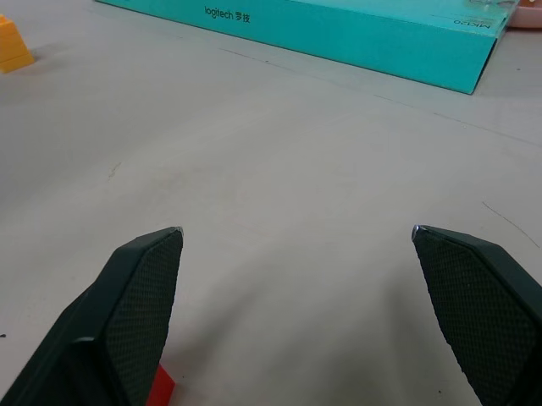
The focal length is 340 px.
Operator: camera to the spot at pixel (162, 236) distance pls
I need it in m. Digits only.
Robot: 0.085
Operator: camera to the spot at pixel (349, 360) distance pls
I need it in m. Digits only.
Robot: 0.111
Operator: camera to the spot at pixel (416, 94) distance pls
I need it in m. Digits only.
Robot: 0.244
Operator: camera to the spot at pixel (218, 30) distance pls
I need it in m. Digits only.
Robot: 0.365
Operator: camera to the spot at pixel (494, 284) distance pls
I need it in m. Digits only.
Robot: 0.067
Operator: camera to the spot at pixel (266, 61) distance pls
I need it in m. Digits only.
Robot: 0.298
